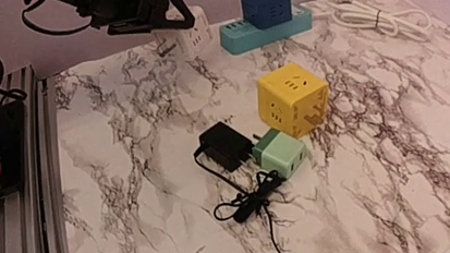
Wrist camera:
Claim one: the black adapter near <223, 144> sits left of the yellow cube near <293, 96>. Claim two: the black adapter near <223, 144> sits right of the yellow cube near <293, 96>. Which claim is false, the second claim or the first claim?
the second claim
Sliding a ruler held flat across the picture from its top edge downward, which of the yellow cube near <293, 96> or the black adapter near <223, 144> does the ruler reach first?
the yellow cube
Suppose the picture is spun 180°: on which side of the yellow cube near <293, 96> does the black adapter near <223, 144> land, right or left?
right
